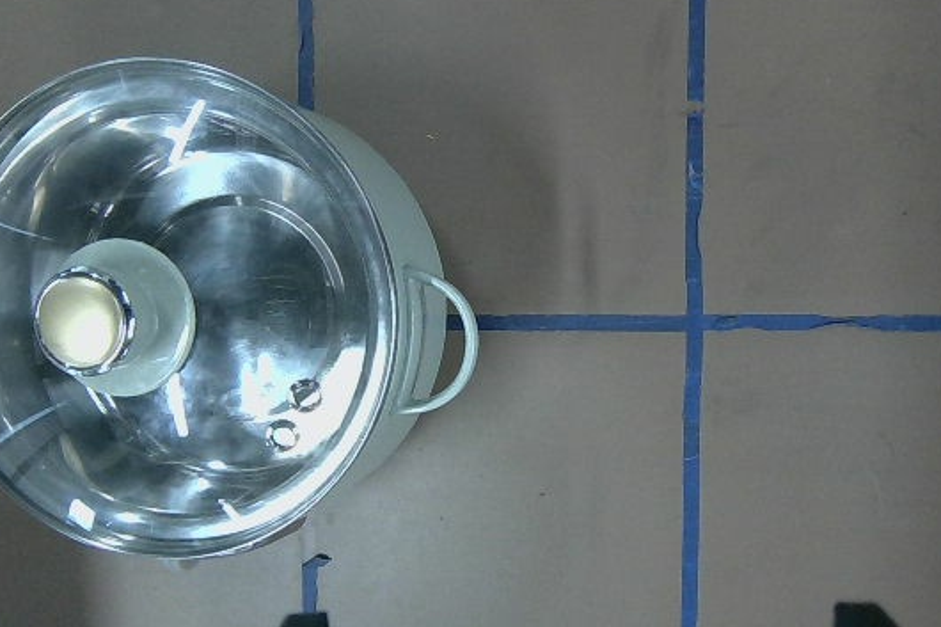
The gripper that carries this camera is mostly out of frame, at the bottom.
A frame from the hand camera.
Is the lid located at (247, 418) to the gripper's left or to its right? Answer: That's left.
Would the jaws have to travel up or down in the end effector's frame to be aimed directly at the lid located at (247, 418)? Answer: Shift down.
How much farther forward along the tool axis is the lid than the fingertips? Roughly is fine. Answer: About 332 millimeters along the axis.
